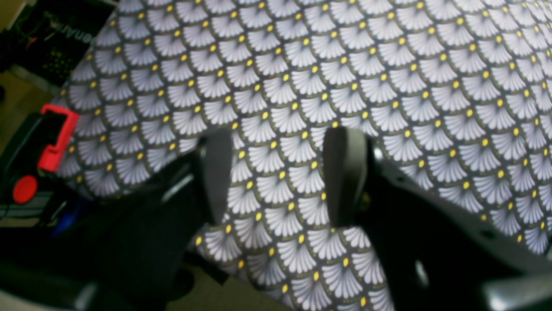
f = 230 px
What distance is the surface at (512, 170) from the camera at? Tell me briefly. The surface at (512, 170) is at a depth of 0.189 m.
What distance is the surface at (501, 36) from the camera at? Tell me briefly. The surface at (501, 36) is at a depth of 0.207 m.
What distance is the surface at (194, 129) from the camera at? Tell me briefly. The surface at (194, 129) is at a depth of 0.203 m.
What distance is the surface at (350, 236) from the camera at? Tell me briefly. The surface at (350, 236) is at a depth of 0.187 m.
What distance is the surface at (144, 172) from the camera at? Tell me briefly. The surface at (144, 172) is at a depth of 0.198 m.
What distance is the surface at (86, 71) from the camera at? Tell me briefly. The surface at (86, 71) is at a depth of 0.214 m.
